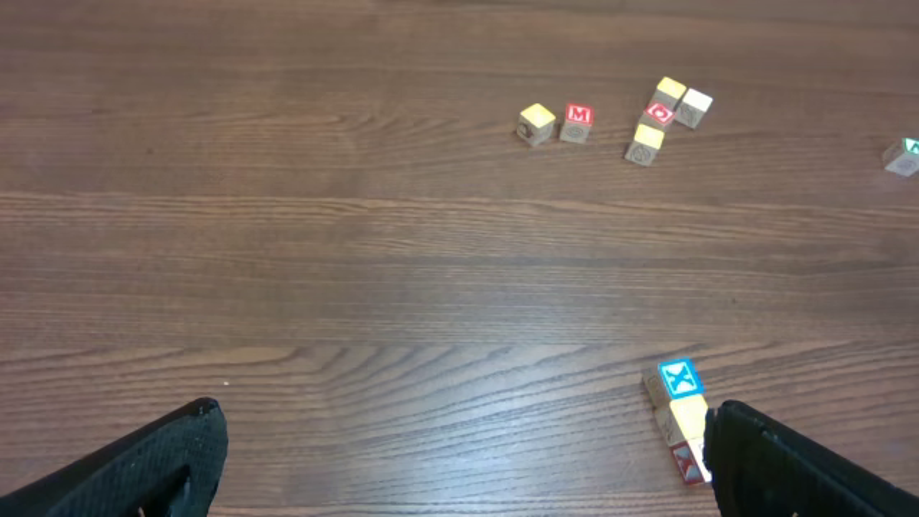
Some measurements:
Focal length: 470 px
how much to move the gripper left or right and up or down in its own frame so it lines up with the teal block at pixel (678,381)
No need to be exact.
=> 0.18 m right, 0.18 m down.
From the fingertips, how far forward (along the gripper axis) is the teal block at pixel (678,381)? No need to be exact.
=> Around 0.22 m.
